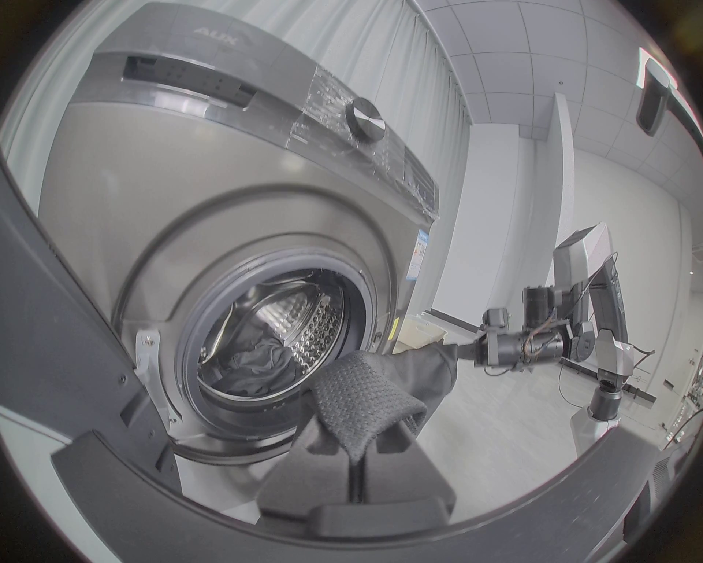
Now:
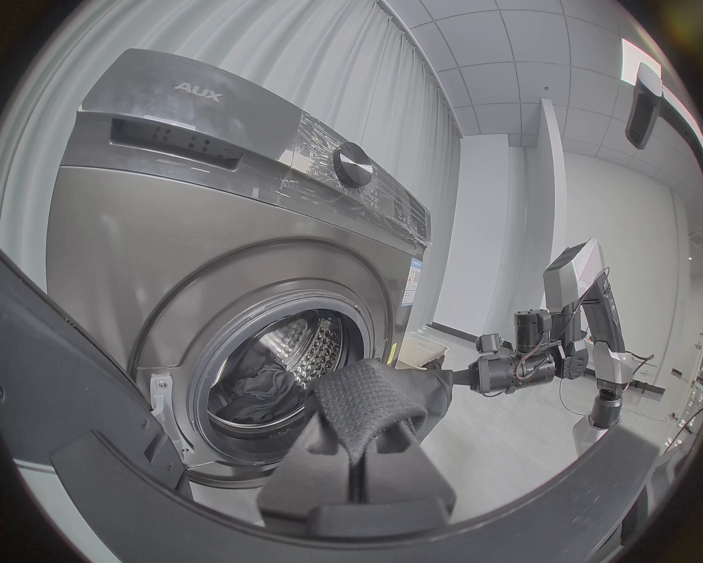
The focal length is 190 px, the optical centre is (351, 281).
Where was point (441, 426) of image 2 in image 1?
[438, 410]
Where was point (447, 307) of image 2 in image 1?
[447, 295]
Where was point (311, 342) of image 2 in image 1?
[310, 317]
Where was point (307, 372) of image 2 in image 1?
[304, 347]
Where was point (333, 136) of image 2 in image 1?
[346, 91]
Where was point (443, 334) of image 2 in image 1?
[441, 321]
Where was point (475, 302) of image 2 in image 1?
[475, 291]
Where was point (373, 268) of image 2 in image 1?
[380, 233]
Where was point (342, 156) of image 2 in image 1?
[355, 110]
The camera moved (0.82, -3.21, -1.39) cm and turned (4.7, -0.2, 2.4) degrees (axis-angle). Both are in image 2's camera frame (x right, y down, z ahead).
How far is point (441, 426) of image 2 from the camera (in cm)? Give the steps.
Match in image 1: (438, 410)
Lens distortion: too large to triangulate
Depth ≈ 73.2 cm
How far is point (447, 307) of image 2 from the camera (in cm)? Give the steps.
Match in image 1: (447, 295)
Lens distortion: too large to triangulate
Depth ≈ 234.2 cm
